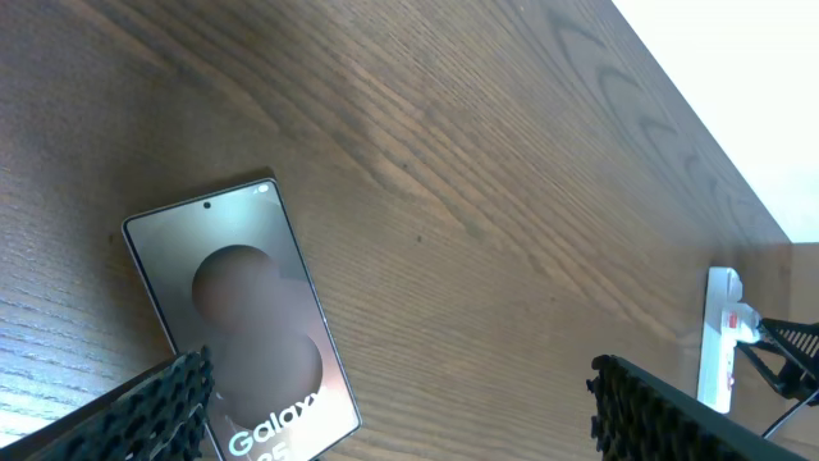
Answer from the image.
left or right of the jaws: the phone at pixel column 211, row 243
left
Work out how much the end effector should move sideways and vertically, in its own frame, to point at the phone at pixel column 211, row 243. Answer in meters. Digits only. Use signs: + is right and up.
[-0.103, -0.028]
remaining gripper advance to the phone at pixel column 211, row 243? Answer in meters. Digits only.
0.118
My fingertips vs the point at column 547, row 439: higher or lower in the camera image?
higher
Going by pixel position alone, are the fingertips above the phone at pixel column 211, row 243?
no
